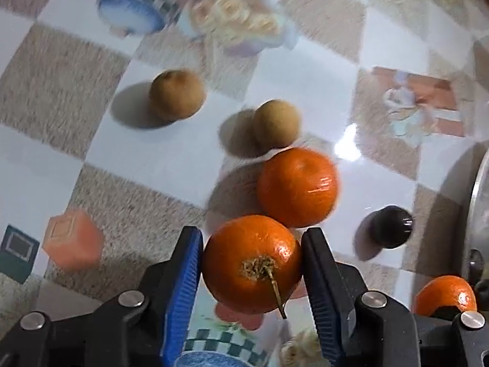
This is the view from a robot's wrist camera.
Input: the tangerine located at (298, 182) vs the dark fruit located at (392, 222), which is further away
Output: the dark fruit
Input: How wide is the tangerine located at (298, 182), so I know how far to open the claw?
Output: 3.9 cm
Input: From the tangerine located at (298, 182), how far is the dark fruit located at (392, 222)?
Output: 7.3 cm
